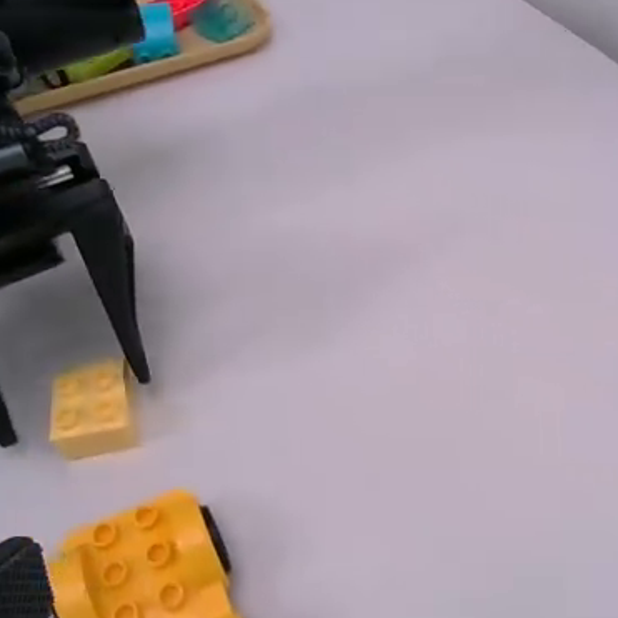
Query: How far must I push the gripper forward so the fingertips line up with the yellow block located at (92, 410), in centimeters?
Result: 16.2 centimeters
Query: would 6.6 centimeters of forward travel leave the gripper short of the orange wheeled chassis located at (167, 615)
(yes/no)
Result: yes
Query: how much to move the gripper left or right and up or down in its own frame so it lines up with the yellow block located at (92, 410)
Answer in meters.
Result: 0.112 meters left and 0.077 meters down
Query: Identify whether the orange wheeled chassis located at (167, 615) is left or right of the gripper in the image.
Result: left
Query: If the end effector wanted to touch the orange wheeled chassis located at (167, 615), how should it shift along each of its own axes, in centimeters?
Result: 6.6 centimeters left, 11.4 centimeters down and 8.9 centimeters forward
